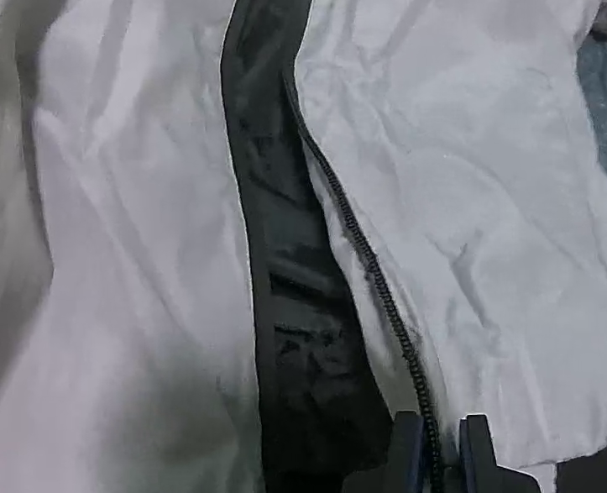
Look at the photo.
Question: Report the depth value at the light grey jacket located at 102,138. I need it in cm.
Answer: around 18.3 cm

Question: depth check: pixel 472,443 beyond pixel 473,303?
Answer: no

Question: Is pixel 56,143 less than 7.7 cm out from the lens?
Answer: no

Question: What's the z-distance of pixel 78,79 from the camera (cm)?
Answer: around 18.9 cm

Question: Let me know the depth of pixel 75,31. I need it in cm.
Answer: around 19.3 cm

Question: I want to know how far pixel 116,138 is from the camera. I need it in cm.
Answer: around 18.4 cm

